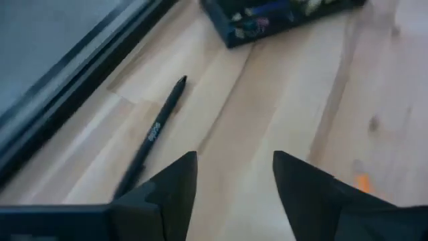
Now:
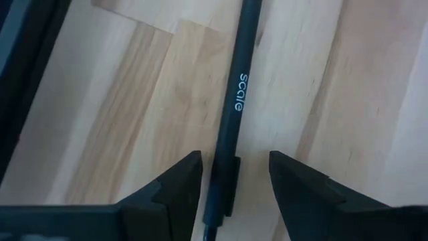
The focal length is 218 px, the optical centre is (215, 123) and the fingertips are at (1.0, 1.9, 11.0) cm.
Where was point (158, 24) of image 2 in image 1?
[130, 99]
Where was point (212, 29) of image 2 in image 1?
[156, 102]
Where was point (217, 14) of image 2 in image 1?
[160, 96]
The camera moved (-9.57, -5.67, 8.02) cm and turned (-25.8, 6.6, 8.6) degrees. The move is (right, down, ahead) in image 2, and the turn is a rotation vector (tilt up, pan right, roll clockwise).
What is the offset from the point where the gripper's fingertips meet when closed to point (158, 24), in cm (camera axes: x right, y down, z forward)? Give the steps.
In image 1: (130, 99)
Lens distortion: small
Without the rotation = (130, 99) rotated by (25.8, -6.6, -8.6) degrees = (71, 1)
Shift in x = 71 - 158 = -87 px
Pixels from centre = 71 - 215 = -144 px
Depth = (focal length × move right - pixels from centre × move ahead) / shift = (218 × (-9.57) - (-144) × 8.02) / (-87) = (-2086.26 - (-1154.88)) / (-87) = -931.38 / (-87) = 10.7 cm
Right of the camera = (x - centre x) × depth / focal length = (158 - 215) × 10.7 / 218 = -2.8 cm
Down from the camera = (y - centre y) × depth / focal length = (24 - 123) × 10.7 / 218 = -4.9 cm
Offset = (right, down, depth) - fingertips = (-2.8, -4.9, 10.7) - (1.0, 1.9, 11.0) = (-3.8, -6.8, -0.3) cm
Between the fingers? no
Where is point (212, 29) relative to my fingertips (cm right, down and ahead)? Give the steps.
In image 1: (156, 102)
Lens distortion: small
Without the rotation = (156, 102) rotated by (25.8, -6.6, -8.6) degrees = (104, 1)
Shift in x = 104 - 212 = -108 px
Pixels from centre = 104 - 215 = -111 px
Depth = (focal length × move right - pixels from centre × move ahead) / shift = (218 × (-9.57) - (-111) × 8.02) / (-108) = (-2086.26 - (-890.22)) / (-108) = -1196.04 / (-108) = 11.1 cm
Right of the camera = (x - centre x) × depth / focal length = (212 - 215) × 11.1 / 218 = -0.2 cm
Down from the camera = (y - centre y) × depth / focal length = (29 - 123) × 11.1 / 218 = -4.8 cm
Offset = (right, down, depth) - fingertips = (-0.2, -4.8, 11.1) - (1.0, 1.9, 11.0) = (-1.2, -6.7, 0.1) cm
Between the fingers? no
